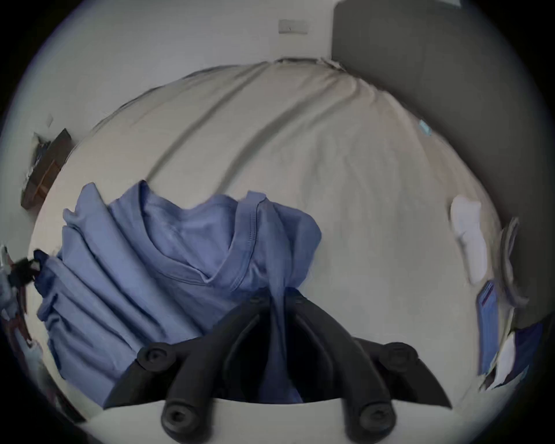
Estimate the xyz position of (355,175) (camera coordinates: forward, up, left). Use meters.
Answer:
(0.187, 0.058, -0.098)

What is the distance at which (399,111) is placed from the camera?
1.017 ft

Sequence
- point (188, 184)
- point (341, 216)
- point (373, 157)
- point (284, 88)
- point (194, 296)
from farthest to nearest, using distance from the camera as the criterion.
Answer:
point (284, 88), point (373, 157), point (188, 184), point (341, 216), point (194, 296)

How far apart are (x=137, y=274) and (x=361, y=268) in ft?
0.701

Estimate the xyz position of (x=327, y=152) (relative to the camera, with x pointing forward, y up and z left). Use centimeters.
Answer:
(20.7, 9.7, -6.9)

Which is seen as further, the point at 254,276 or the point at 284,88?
the point at 284,88

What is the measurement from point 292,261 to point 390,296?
0.104 metres

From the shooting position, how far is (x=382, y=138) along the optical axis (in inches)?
9.12

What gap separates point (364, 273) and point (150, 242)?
0.695ft

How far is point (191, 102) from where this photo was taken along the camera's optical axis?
0.343m

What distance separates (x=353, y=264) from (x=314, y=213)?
63 millimetres

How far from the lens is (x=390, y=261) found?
13.7 centimetres

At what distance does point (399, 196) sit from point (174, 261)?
266mm

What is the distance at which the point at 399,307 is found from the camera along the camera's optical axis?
115 millimetres

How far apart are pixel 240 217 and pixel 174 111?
44.2 cm

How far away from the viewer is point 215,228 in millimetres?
131

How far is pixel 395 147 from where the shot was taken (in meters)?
0.222

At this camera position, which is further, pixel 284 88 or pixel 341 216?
pixel 284 88

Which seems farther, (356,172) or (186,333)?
(356,172)

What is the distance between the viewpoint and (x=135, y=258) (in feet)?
0.409

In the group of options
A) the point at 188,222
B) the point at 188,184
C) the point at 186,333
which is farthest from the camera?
the point at 188,184

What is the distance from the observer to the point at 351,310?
0.391ft

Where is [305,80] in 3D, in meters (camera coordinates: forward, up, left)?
(0.393, 0.452, -0.088)
